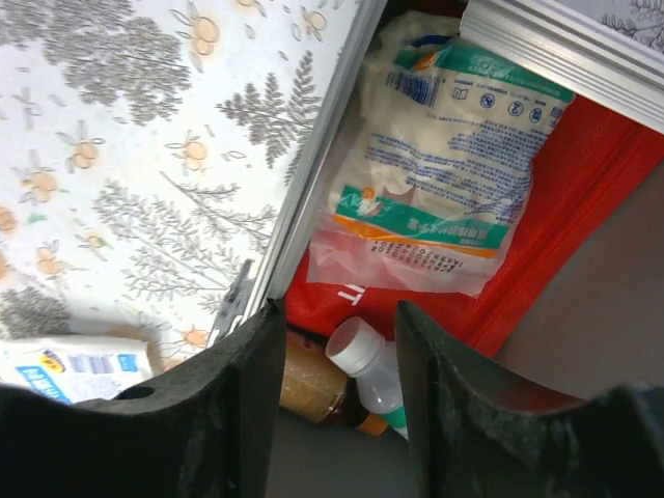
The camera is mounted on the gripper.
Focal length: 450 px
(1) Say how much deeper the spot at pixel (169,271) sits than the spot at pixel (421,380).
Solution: ~0.183 m
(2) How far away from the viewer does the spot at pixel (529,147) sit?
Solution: ~0.181 m
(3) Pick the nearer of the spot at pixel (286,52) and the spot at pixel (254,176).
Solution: the spot at pixel (286,52)
